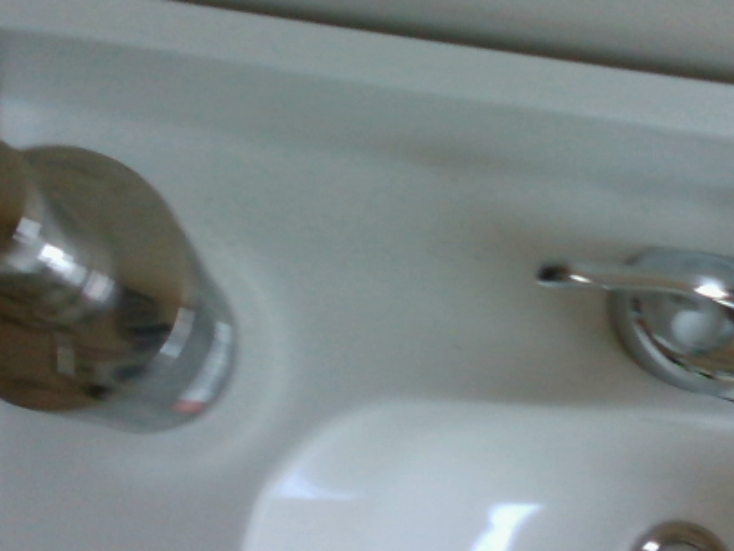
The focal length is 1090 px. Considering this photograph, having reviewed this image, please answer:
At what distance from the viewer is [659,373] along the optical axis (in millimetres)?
396

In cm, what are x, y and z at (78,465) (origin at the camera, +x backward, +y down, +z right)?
(-38.7, 6.6, -10.0)

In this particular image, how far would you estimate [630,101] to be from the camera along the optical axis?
1.173 ft

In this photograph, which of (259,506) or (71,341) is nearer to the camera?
(71,341)

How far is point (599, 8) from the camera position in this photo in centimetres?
34.1

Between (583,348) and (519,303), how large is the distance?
0.029 meters

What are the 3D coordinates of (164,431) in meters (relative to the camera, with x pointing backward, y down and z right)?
(-0.387, 0.054, -0.070)

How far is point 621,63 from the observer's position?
373 mm

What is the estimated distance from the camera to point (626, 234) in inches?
16.01

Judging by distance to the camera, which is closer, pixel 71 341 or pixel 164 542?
pixel 71 341

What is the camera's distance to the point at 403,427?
0.394 m

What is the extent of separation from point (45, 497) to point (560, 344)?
18.9cm

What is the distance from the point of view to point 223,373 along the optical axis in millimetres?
376

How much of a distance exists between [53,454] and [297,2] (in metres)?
0.176

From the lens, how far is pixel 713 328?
1.271 ft

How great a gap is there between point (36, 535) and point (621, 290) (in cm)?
22.0

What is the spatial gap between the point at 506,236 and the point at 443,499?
9.9 centimetres

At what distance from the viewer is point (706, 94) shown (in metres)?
0.360

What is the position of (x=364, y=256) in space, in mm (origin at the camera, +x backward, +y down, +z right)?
(-402, -7, -1)

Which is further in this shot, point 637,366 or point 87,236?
point 637,366

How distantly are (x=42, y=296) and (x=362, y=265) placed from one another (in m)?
0.185
